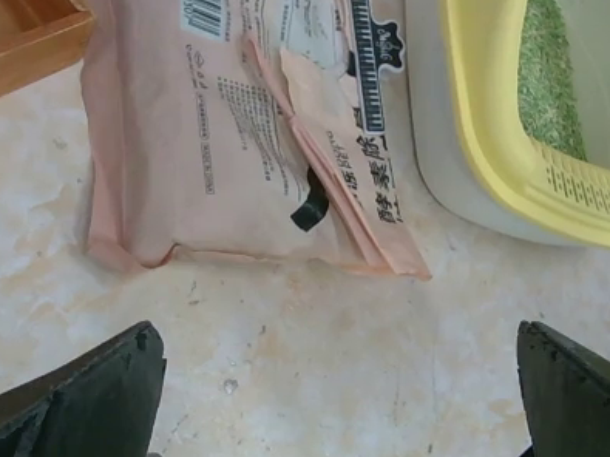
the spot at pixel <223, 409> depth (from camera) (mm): 363
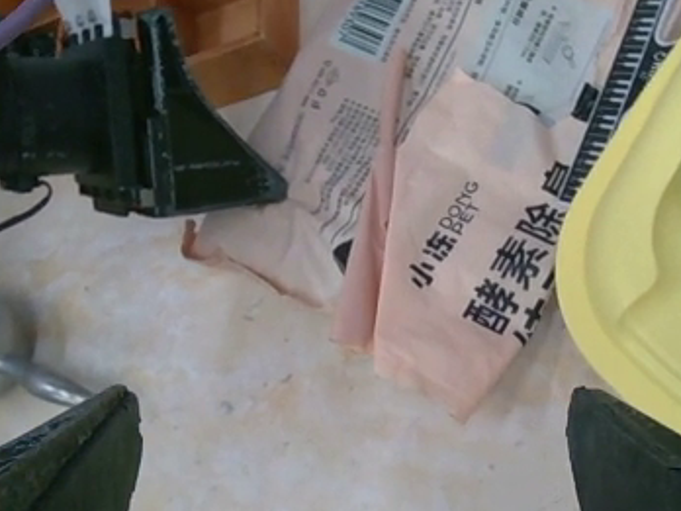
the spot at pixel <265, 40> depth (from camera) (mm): 485
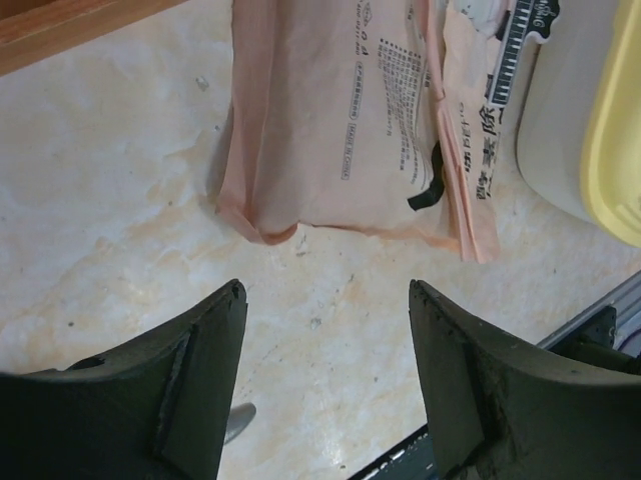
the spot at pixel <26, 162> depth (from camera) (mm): 182
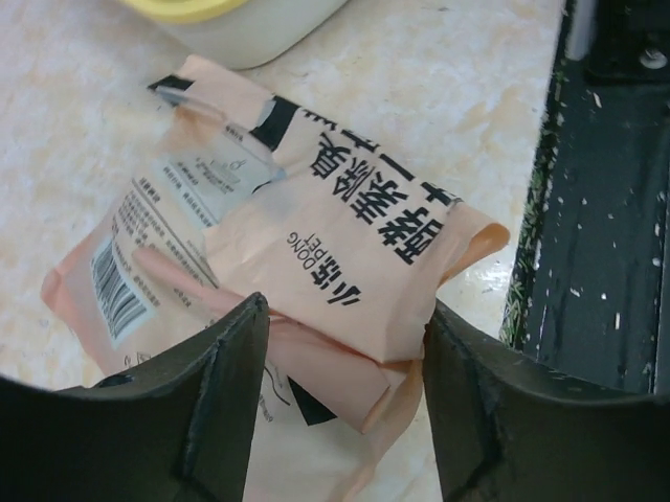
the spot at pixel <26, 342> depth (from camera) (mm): 298
